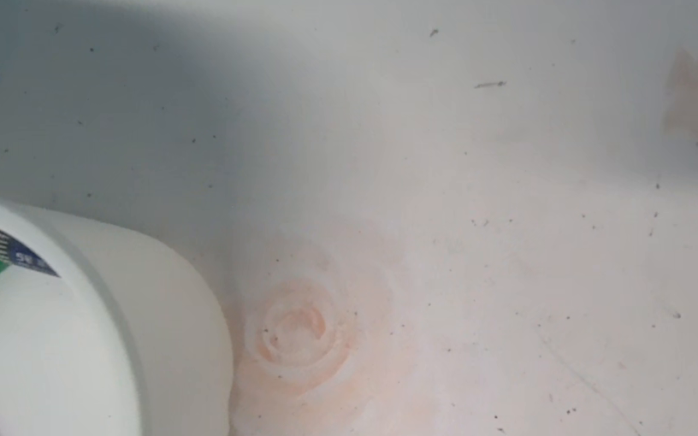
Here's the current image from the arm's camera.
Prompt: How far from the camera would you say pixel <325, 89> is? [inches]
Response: 8 inches

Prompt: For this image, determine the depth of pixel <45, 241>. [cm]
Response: 16 centimeters

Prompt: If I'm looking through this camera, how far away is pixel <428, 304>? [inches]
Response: 7 inches

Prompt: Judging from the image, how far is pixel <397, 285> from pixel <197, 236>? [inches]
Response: 3 inches

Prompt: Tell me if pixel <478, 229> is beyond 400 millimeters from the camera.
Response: no

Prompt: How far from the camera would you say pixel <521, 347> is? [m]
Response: 0.18 meters

